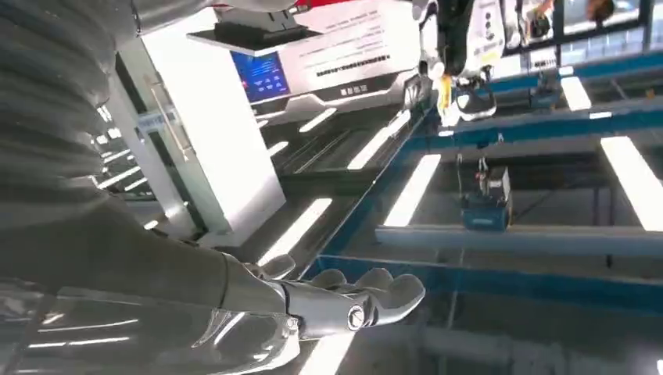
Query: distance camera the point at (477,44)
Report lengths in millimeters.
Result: Looks like 1733 mm.
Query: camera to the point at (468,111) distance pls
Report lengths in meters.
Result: Its depth is about 2.023 m.
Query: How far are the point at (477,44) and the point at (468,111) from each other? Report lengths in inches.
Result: Roughly 16.0 in in a straight line.
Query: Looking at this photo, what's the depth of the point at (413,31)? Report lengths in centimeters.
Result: The camera is 639.3 cm from the point at (413,31).
